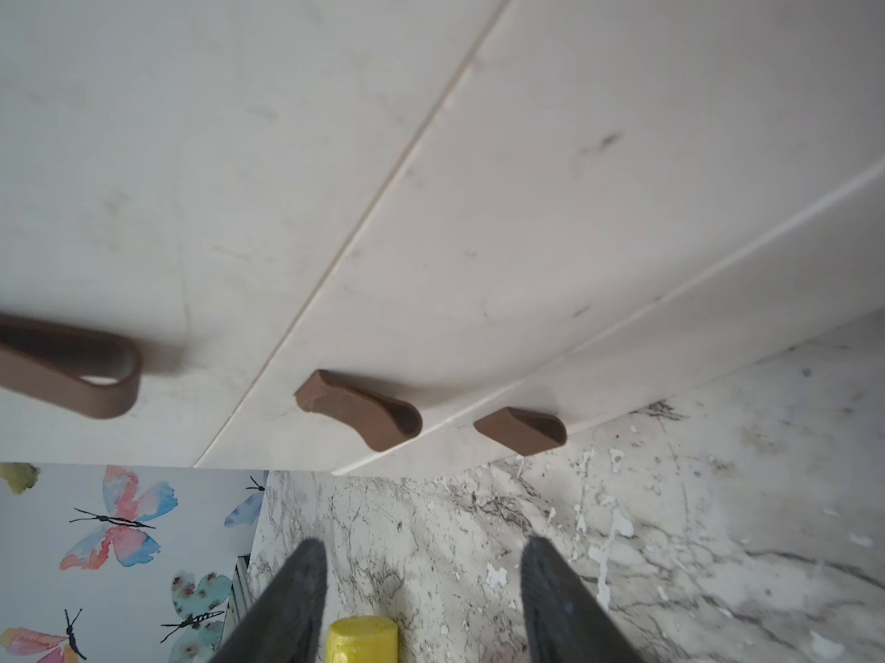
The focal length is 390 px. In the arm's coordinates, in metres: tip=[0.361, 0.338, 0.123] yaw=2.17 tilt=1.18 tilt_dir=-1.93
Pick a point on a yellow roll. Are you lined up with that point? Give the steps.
Yellow roll: at (361, 647)
Where the gripper would land if lowered vertically: (646, 547)
Offset right in the picture ≈ -0.176 m
Offset up in the picture ≈ -0.063 m
Picture right, in the arm's axes = (cos(yaw), sin(yaw)) = (cos(2.17), sin(2.17)) = (-0.564, 0.826)
Picture up, in the arm's axes = (-sin(yaw), cos(yaw)) = (-0.826, -0.564)
Move = offset right × picture right + offset up × picture up = -0.176 × (-0.564, 0.826) + (-0.063) × (-0.826, -0.564) = (0.151, -0.110) m
Target = tip + move = (0.361, 0.338) + (0.151, -0.110) = (0.512, 0.228) m
Length of the move = √(0.151² + (-0.110)²) = 0.187 m
Lined up (within 0.02 m)? 0.187 ≥ 0.02, so no
